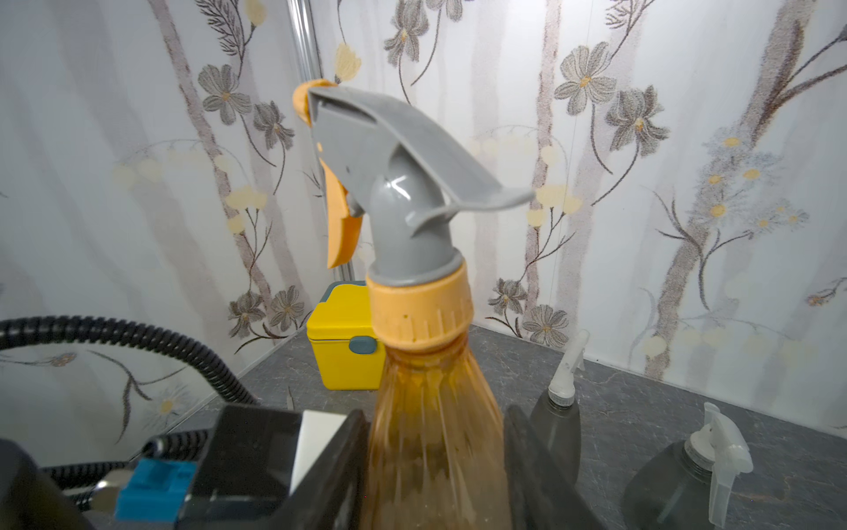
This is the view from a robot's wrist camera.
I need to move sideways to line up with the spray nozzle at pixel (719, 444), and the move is 0.279 m right.
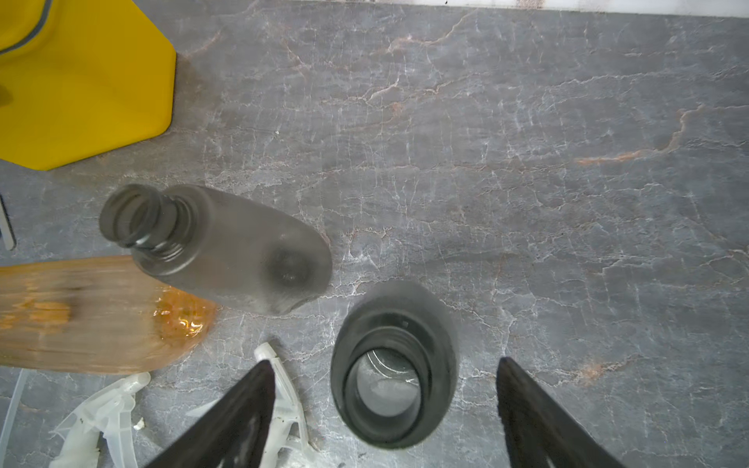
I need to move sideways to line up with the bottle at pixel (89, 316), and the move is 0.314 m left.
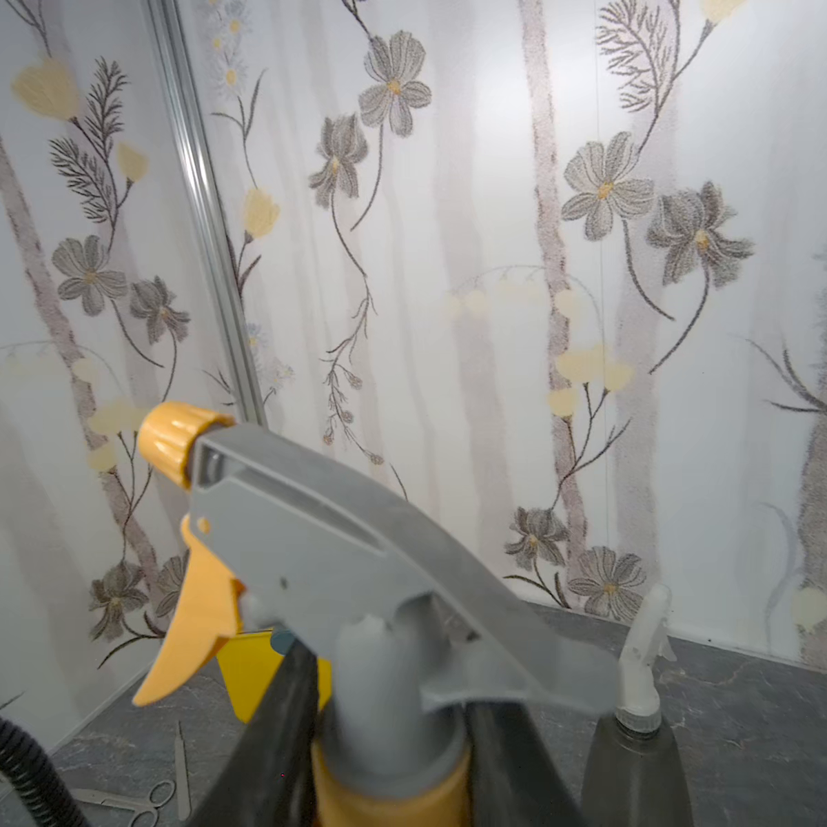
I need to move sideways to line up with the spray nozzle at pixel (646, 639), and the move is 0.184 m right.
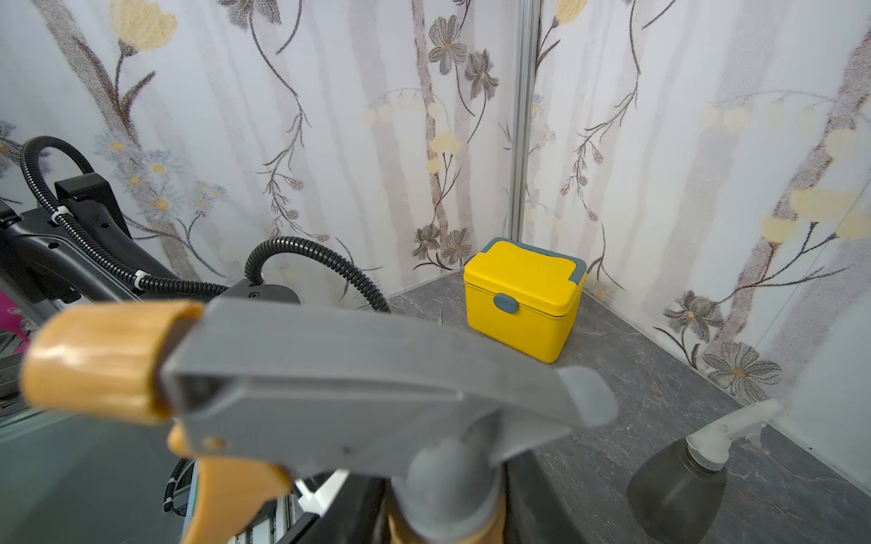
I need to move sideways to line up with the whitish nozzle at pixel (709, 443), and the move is 0.273 m right.
